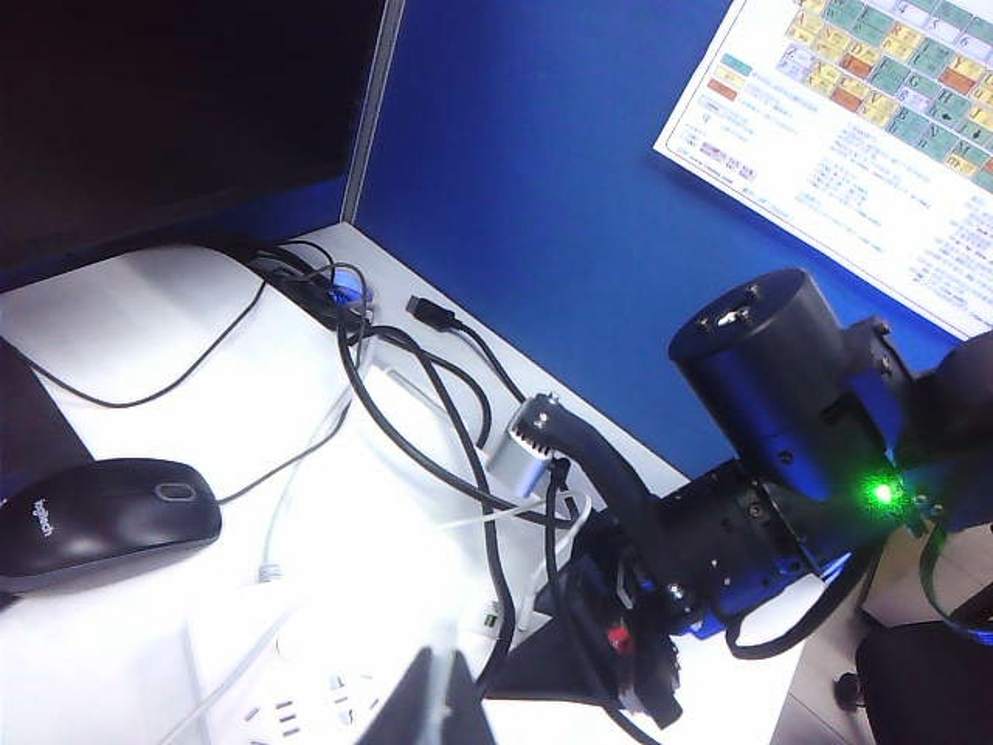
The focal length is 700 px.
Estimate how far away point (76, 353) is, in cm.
45.4
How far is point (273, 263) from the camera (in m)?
0.64
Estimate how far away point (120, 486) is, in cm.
35.7
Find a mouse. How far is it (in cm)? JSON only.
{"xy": [101, 520], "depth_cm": 34.2}
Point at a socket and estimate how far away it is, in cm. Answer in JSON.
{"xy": [295, 710], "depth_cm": 32.5}
